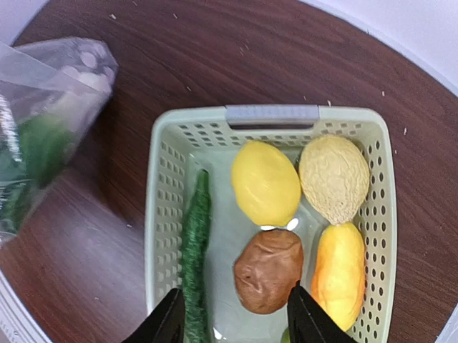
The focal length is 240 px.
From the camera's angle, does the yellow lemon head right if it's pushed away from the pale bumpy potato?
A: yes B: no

B

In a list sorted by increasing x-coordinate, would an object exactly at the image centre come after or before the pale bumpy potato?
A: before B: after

A

